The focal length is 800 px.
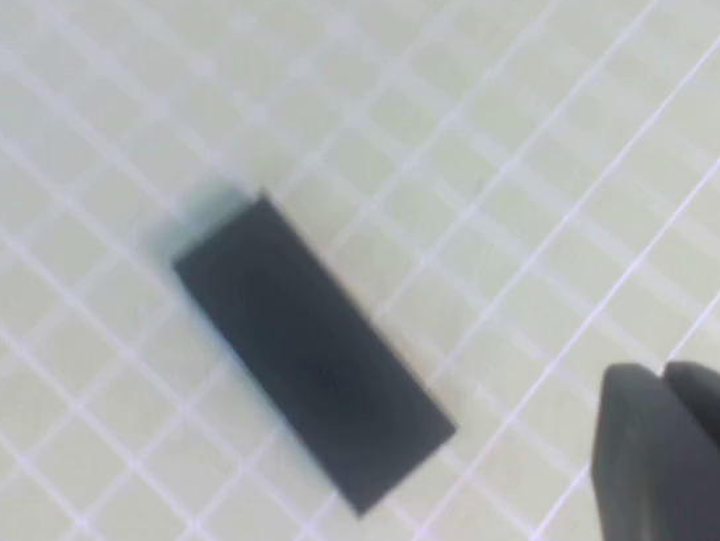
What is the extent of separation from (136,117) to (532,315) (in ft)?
0.891

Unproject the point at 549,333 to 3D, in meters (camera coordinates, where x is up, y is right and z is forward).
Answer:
(-0.036, 0.109, 0.460)

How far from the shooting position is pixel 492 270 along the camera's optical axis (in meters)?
0.471

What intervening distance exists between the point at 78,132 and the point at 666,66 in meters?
0.370

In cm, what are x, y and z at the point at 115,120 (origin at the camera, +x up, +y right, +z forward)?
(9.4, -15.3, 50.2)

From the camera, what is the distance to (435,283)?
1.538 ft

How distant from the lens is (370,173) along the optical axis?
1.608ft

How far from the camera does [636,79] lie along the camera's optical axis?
0.505m

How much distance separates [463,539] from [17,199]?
32.9 centimetres

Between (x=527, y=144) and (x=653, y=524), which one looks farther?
(x=527, y=144)

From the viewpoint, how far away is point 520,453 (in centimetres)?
44.2

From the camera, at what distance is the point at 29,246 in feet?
1.577

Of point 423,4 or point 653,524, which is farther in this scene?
point 423,4

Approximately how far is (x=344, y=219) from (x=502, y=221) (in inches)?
3.73

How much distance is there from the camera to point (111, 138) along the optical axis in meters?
0.499

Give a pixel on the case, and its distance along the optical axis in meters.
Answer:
[315, 350], 0.423 meters

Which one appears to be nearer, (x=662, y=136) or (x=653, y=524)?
(x=653, y=524)

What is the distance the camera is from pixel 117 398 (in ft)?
1.489
